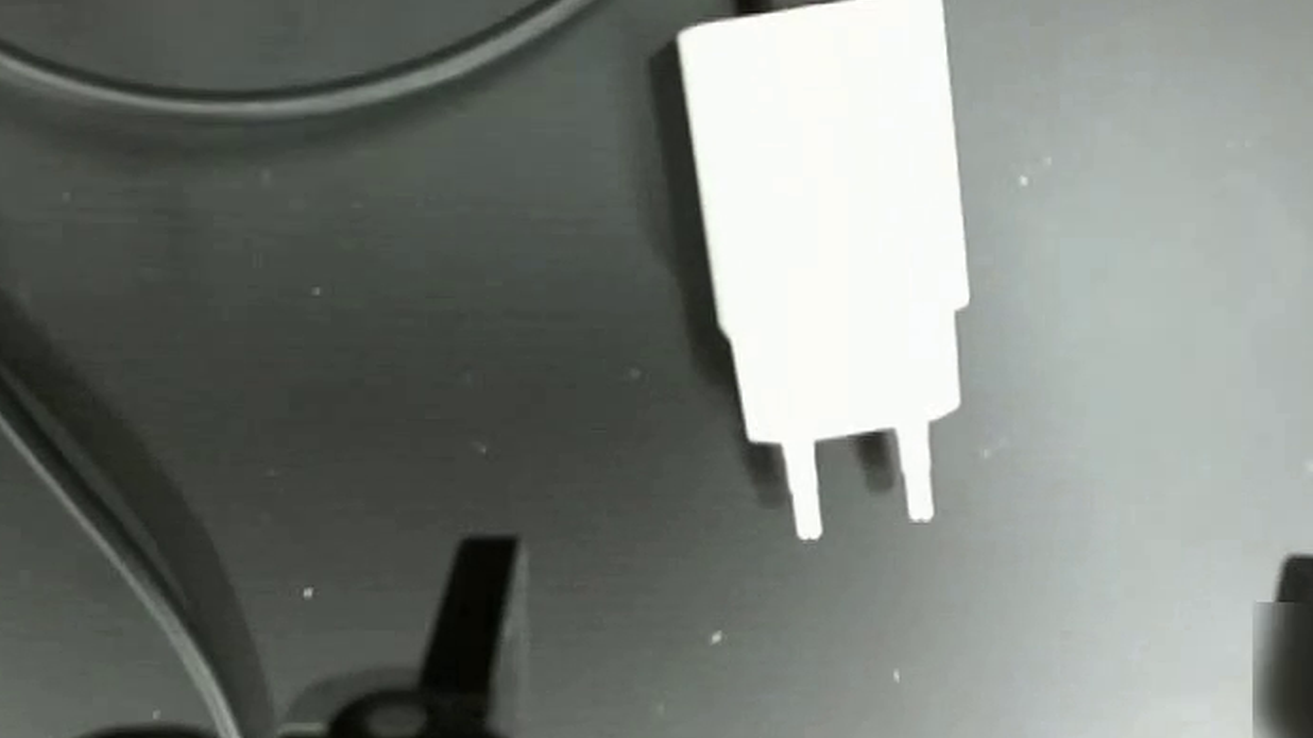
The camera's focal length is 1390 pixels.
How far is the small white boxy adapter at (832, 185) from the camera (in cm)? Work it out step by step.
Physical size ~ 6.9 cm
Edges: (807, 4), (868, 432)
Size in pixels = sqrt((868 - 807)**2 + (432 - 4)**2) = 432 px
Depth = focal length * physical size / size in pixels = 1390 * 6.9 / 432 = 22.2 cm
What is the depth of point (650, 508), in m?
0.241
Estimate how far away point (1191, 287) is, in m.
0.237
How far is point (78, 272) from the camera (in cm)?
22.7
